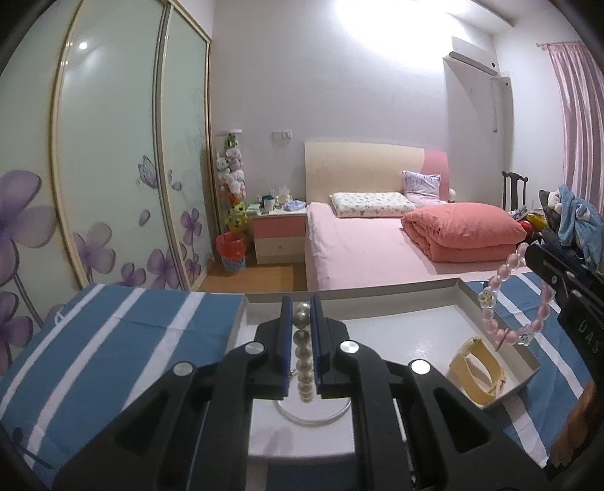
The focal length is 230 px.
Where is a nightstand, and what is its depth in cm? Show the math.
Pixel: (279, 232)
Edges: (277, 210), (279, 263)
Span in the image = sqrt((279 - 277)^2 + (263 - 210)^2) = 53 px
True span: about 45.2 cm
Distance = focal length * true span / span in the image = 230 * 45.2 / 53 = 196.2 cm
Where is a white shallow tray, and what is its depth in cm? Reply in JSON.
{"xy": [426, 321], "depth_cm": 26.7}
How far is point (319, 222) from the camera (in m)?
1.615
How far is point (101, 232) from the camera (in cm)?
72.3
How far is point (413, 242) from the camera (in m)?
1.270
